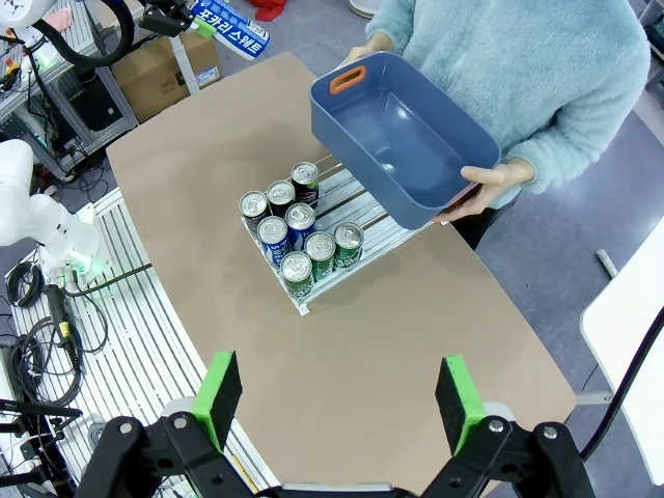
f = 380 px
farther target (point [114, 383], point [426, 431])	Point [114, 383]
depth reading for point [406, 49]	674 millimeters
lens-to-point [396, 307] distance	726 millimeters
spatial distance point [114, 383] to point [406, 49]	1021 millimeters
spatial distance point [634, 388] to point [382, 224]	762 millimeters
